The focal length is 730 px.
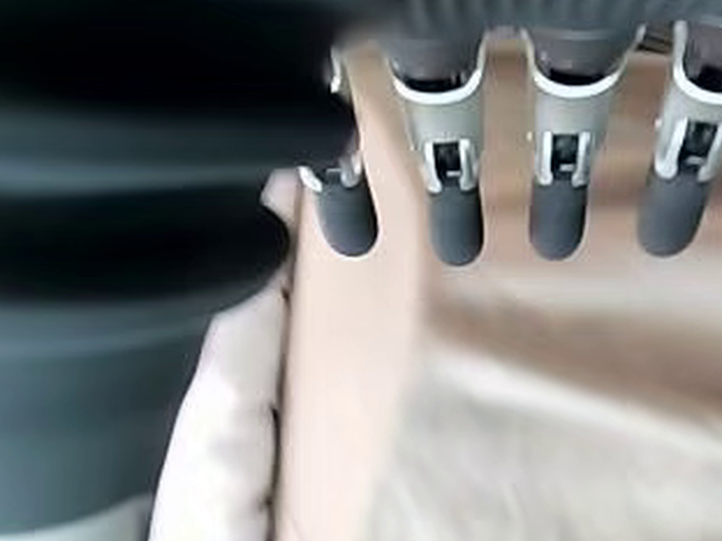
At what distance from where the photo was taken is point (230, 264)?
7.8cm

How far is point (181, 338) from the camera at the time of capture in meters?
0.082

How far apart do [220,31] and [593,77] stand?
83 millimetres

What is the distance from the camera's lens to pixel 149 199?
0.236 feet

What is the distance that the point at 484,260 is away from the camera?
33.3 centimetres

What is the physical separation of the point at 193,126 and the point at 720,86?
0.283 feet

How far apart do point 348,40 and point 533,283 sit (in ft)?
0.868

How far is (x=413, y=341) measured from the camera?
0.328m

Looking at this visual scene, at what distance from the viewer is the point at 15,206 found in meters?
0.067

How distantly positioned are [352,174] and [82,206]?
0.092 metres

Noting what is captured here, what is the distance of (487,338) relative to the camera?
317 mm

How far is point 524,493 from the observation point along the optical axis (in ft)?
1.109

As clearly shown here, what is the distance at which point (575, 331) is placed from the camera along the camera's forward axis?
0.316 m

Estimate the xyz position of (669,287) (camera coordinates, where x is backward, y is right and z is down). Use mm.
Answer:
(-319, 139, 7)

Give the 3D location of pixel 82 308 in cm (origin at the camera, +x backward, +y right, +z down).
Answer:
(-7.1, -2.6, 0.4)

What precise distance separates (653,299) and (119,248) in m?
0.291

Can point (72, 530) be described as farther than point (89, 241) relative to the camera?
Yes

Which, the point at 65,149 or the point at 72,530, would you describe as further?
the point at 72,530

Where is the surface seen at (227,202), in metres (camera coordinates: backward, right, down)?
(-0.077, -0.013, -0.007)
